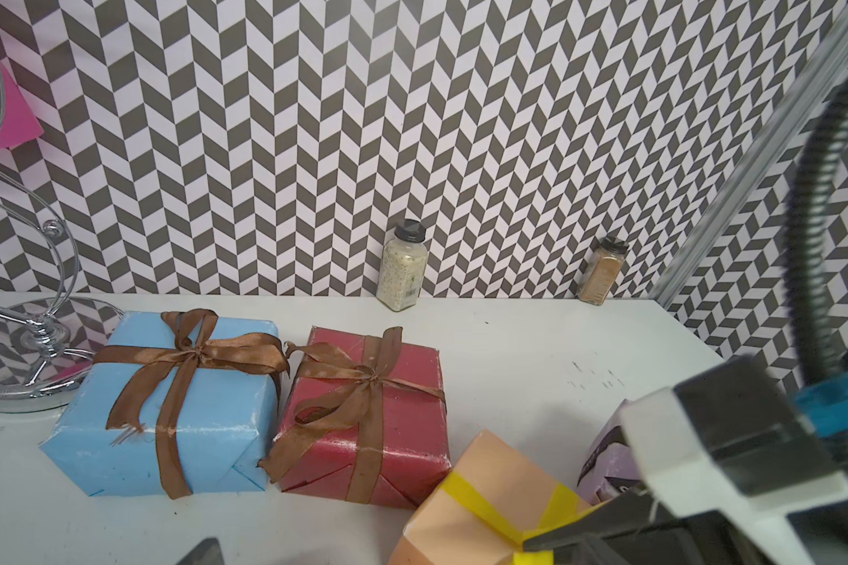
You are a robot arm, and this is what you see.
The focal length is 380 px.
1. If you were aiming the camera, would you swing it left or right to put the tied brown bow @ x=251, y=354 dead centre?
Left
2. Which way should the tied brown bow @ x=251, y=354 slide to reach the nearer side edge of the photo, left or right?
Left
